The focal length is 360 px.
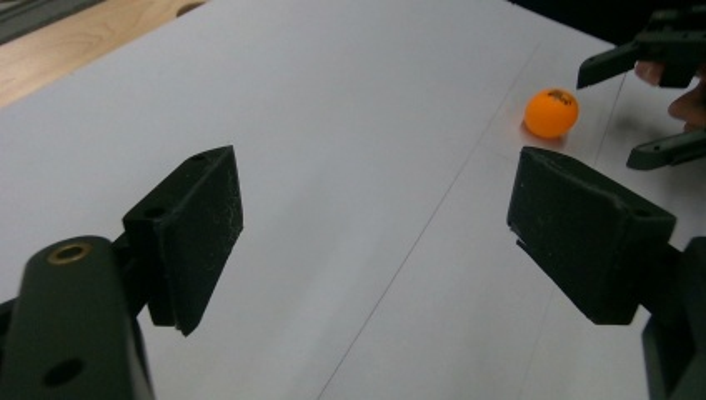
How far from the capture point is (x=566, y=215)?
0.250 feet

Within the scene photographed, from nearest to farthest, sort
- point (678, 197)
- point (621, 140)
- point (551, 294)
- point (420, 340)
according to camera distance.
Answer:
point (420, 340) < point (551, 294) < point (678, 197) < point (621, 140)

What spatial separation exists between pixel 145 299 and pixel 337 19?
0.38 metres

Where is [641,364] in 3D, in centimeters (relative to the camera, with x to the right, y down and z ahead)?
(17.6, 10.0, 21.7)

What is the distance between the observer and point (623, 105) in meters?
0.36

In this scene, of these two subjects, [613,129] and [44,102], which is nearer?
[44,102]

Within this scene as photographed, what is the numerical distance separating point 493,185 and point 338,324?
16.1 centimetres

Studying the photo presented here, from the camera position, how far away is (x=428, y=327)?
0.696 ft

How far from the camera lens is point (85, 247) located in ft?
0.20

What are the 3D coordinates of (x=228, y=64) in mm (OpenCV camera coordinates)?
(-107, -119, 315)

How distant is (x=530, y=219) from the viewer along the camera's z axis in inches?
3.39

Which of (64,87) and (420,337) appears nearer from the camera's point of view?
(420,337)

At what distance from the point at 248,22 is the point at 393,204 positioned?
0.790 feet

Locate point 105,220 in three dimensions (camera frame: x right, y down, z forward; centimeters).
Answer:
(-15.2, 1.3, 22.1)

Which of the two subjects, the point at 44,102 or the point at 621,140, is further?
the point at 621,140

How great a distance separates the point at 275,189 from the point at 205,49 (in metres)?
0.17

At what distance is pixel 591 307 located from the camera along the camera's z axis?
6.8 cm

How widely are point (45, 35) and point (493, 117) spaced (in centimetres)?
42.2

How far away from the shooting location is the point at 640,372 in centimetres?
21.4

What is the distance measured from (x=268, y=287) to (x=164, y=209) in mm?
158

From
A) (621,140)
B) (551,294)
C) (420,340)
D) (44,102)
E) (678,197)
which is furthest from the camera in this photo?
(621,140)

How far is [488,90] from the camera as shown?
1.126 feet

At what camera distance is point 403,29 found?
38.2cm
